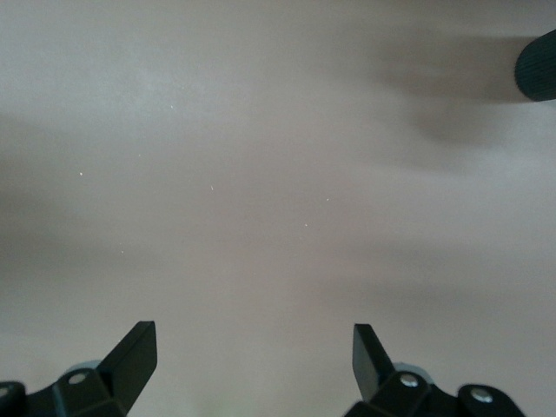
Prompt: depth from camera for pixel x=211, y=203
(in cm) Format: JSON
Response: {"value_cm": 56.1}

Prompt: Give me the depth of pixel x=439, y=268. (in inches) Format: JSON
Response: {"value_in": 22.5}

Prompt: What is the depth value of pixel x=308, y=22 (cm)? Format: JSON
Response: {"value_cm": 50.7}

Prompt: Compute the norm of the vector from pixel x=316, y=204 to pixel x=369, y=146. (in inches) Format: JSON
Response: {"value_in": 5.0}

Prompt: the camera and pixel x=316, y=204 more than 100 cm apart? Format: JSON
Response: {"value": false}

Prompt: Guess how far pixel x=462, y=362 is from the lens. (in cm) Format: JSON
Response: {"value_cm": 60.0}

